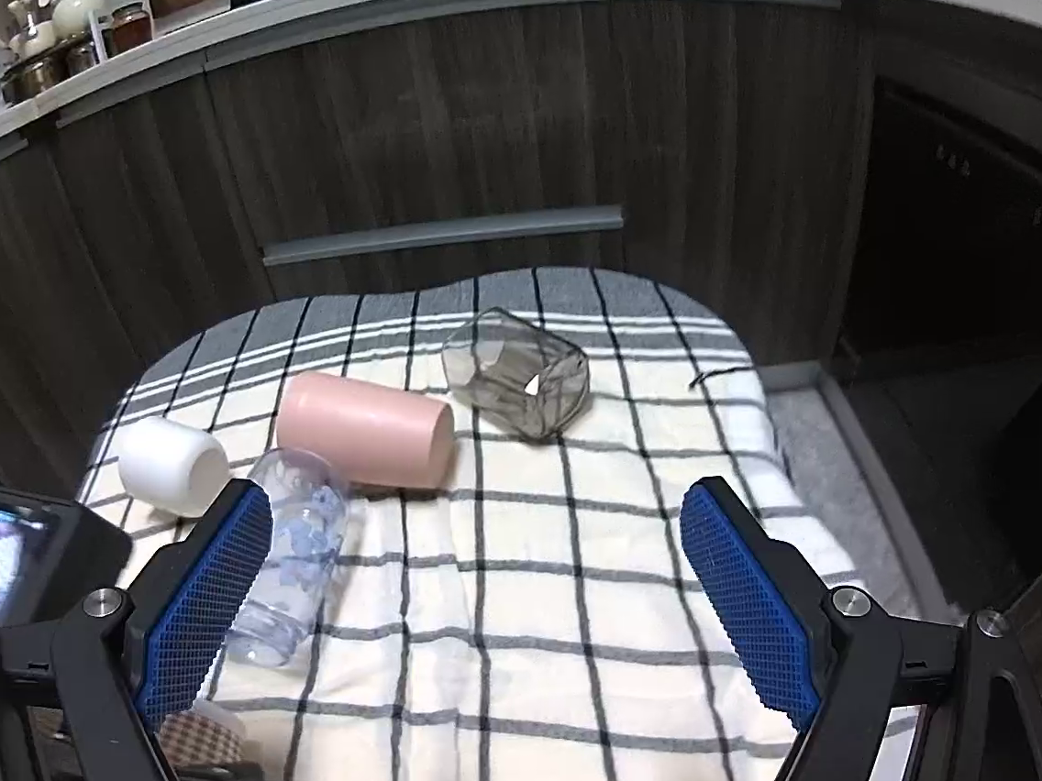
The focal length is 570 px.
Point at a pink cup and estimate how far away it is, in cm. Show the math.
Location: (377, 434)
Endpoints: (355, 482), (377, 384)
Size in pixels = √((377 - 355)² + (482 - 384)²) = 100 px
True size ≈ 6.6 cm
Depth = focal length × true size / size in pixels = 570 × 6.6 / 100 = 37.6 cm
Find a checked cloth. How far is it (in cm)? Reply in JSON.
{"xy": [520, 695], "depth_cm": 24.3}
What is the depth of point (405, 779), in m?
0.207
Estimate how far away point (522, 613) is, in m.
0.284
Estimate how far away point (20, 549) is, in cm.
11.7
